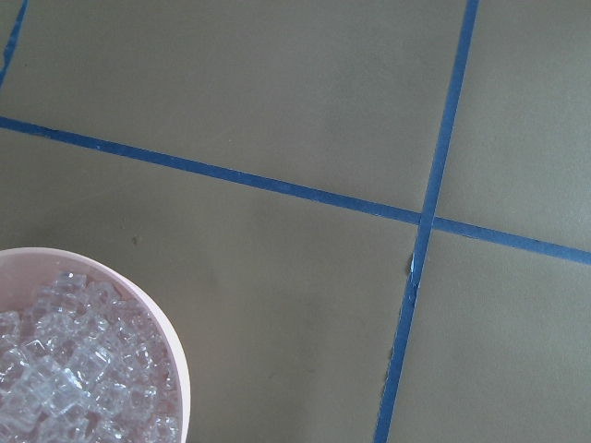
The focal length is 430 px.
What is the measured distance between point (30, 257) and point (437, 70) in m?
0.34

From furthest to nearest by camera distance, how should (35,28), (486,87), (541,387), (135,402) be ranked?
(35,28), (486,87), (541,387), (135,402)

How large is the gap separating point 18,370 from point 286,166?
0.25m

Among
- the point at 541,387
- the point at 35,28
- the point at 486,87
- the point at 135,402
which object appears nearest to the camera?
the point at 135,402

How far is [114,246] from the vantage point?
362 millimetres

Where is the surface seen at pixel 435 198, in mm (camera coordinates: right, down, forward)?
(115, -18, 354)

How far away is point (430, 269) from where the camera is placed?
0.35 meters

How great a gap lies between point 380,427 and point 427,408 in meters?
0.04

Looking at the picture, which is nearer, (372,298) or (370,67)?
(372,298)

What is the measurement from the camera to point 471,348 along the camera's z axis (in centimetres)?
33.5

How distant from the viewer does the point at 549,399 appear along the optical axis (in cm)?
32.7

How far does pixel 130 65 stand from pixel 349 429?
36.2 centimetres

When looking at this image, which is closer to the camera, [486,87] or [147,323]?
[147,323]

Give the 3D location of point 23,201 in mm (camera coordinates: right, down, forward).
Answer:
(-239, -16, 372)

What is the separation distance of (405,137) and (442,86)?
5.7 centimetres

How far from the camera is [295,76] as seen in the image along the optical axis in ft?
1.23

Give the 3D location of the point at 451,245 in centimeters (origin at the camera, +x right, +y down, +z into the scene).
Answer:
(12.6, 2.1, 34.8)

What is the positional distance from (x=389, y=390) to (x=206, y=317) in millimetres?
156

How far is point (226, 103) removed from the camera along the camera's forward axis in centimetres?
37.6

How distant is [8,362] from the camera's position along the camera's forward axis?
0.31 m

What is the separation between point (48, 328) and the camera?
307 millimetres

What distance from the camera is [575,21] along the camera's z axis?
1.216ft

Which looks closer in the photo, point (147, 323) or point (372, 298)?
point (147, 323)
